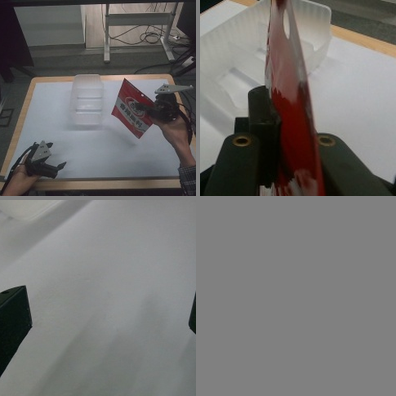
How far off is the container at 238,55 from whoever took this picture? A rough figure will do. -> Approximately 388 mm.
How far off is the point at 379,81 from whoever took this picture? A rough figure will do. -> Approximately 409 mm.
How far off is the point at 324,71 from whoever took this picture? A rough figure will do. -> Approximately 423 mm.
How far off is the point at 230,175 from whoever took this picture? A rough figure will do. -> Approximately 56 mm.
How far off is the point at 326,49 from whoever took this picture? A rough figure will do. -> Approximately 419 mm.
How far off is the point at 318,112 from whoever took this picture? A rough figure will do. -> Approximately 367 mm.
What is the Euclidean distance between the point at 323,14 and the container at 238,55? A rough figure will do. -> Approximately 163 mm.
